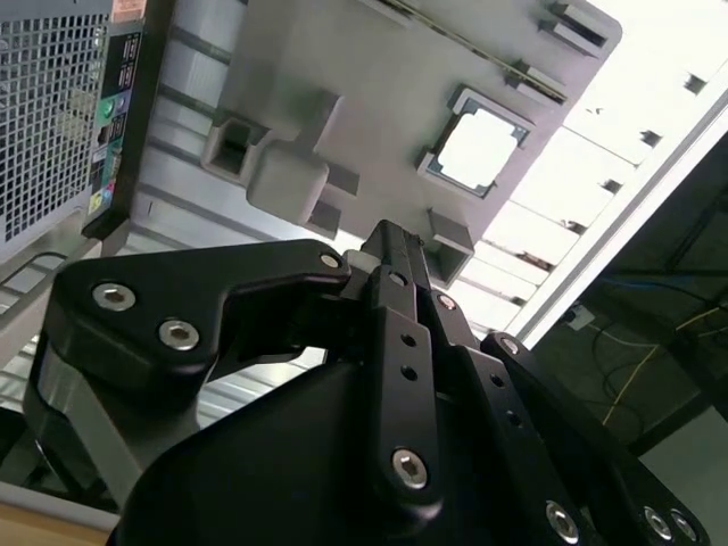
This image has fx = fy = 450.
What's the distance to point (512,19) from the camera position? Give it in m. Roughly is fine. Digits only.
0.27
What's the distance to point (694,469) from the camera position? Give it in m. Roughly is fine. Digits only.
1.54
What's the distance to point (623,175) from the camera position? Give it in m. Roughly is fine. Digits only.
0.33
What's the distance to point (670,375) from the camera position? Give it in m. Roughly is fine. Digits only.
1.52
What's the distance to point (133,364) from the camera position? Give it in m. Roughly is fine. Digits only.
0.07
What's the distance to point (689,410) from the camera position? Give it in m. Roughly is fine. Digits only.
1.59
